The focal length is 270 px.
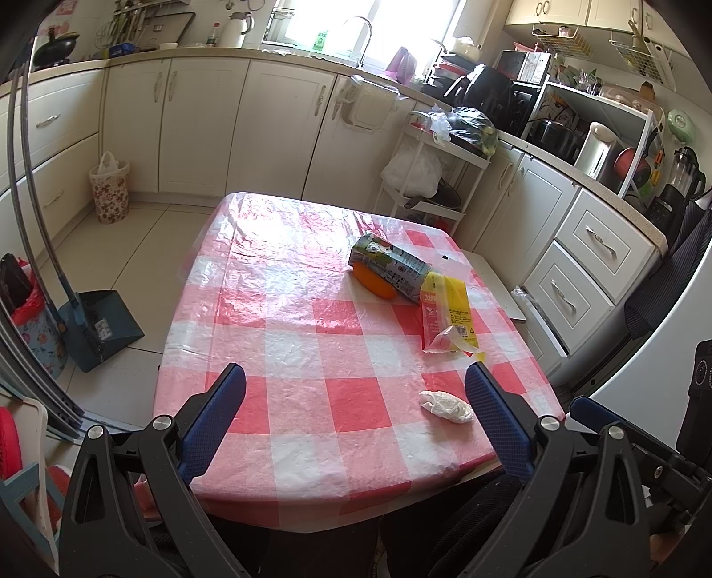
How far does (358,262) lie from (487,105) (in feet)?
4.151

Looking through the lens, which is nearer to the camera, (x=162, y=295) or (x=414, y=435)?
(x=414, y=435)

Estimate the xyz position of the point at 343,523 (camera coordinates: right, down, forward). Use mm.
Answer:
(-10, 226, 191)

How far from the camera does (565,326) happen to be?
682mm

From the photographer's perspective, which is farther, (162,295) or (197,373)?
(162,295)

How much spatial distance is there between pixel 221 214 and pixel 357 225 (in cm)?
25.3

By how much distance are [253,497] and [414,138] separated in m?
1.131

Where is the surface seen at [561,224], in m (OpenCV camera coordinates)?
(0.710, -0.220, 0.718)

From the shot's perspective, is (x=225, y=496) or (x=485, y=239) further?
(x=485, y=239)

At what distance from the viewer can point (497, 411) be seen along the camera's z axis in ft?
0.259

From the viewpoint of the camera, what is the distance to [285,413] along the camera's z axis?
0.685 feet

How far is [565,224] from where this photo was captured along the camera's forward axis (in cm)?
70.4

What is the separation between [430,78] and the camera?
128.7 cm

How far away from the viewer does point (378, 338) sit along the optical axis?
316mm

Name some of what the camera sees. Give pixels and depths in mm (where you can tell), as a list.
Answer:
- floral waste basket (109,191)
- crumpled white tissue wad (446,407): 243 mm
- dustpan (100,327)
- flat yellow-and-red plastic wrapper (450,311): 354 mm
- smooth orange fruit (374,281): 374 mm
- printed carton (392,267): 368 mm

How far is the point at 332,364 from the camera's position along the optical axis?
267mm

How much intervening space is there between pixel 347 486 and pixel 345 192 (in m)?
1.225

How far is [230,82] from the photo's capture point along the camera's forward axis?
0.804m
